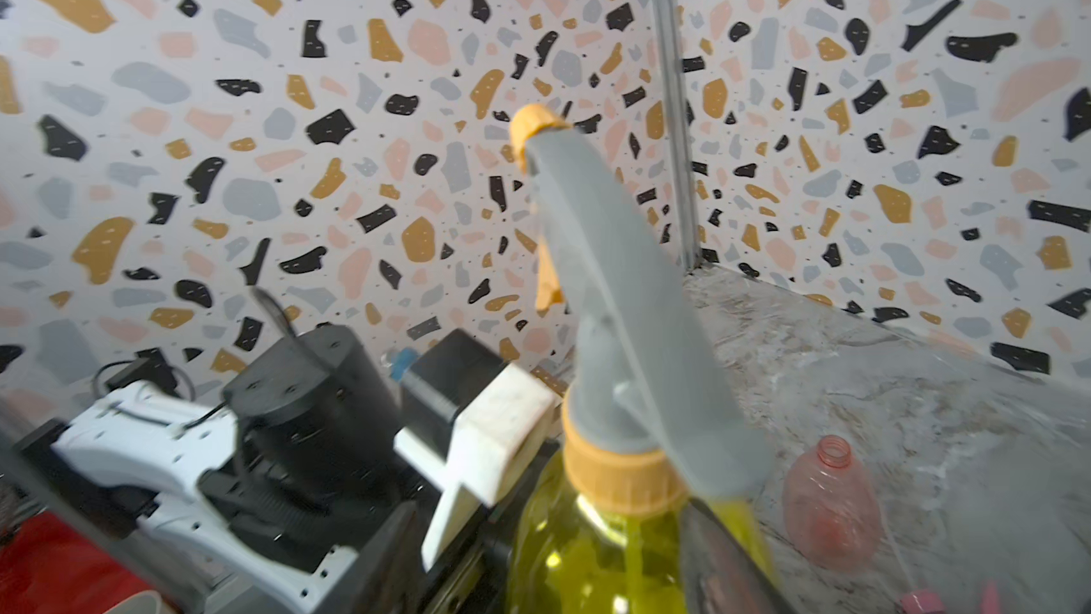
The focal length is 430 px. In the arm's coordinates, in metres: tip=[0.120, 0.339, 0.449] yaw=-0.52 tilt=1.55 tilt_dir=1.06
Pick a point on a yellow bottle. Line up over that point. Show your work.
Yellow bottle: pixel (597, 582)
Going straight down, the gripper lands at: (578, 580)
Offset right in the image ≈ 0.005 m
Offset up in the image ≈ -0.001 m
Image right, in the arm's axes = (cos(yaw), sin(yaw)) = (cos(-0.52), sin(-0.52)) = (0.868, -0.497)
Image up, in the arm's axes = (-sin(yaw), cos(yaw)) = (0.497, 0.868)
Move = offset right * image right + offset up * image up = 0.005 * (0.868, -0.497) + (-0.001) * (0.497, 0.868) = (0.004, -0.003) m
New position = tip + move = (0.120, 0.339) + (0.004, -0.003) = (0.124, 0.336) m
Length of the move = sqrt(0.004^2 + (-0.003)^2) = 0.005 m
Lined up already (within 0.02 m)? 0.005 < 0.02, so yes
